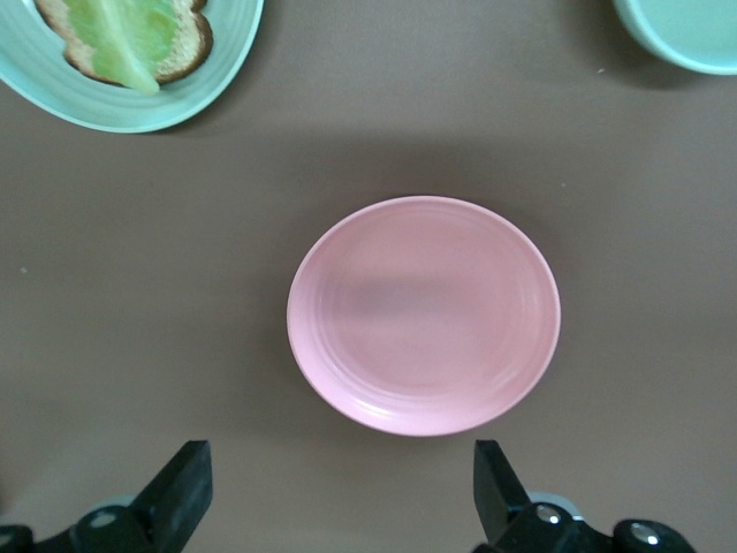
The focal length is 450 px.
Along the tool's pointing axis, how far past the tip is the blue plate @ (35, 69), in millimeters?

136mm

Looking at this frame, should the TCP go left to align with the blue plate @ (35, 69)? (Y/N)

Y

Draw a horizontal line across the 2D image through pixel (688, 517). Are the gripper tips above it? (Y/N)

Y

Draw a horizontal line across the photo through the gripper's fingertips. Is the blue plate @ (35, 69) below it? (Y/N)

N

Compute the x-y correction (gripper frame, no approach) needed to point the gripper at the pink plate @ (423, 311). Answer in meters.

right by 0.050m, up by 0.023m

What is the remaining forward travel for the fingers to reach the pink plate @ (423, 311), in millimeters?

187mm

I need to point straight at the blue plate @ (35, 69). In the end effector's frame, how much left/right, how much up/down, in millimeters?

left by 205mm, up by 187mm

